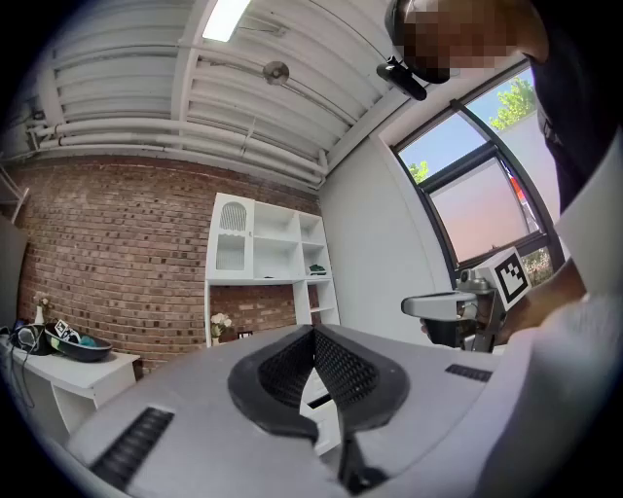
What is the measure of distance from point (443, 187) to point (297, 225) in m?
1.541

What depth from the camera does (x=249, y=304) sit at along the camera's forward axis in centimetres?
117.1

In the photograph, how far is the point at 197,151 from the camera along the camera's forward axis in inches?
45.97

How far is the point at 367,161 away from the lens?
1535mm

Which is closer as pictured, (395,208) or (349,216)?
(395,208)

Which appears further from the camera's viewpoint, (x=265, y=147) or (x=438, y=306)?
(x=265, y=147)

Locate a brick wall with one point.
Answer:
[117, 254]

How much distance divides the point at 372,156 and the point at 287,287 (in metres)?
1.751

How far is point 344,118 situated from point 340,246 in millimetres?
1623

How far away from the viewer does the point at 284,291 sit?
1.404 meters

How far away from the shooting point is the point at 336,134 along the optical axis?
165.4 cm

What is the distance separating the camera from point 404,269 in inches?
44.39

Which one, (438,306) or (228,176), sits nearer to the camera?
(438,306)

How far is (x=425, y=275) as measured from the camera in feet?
3.227

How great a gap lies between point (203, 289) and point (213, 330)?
0.346 m

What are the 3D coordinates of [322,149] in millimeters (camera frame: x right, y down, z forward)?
(132, -1420, 1860)

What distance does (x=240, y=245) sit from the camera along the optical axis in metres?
1.011

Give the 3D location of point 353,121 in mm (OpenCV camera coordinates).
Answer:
(512, -1622, 1484)
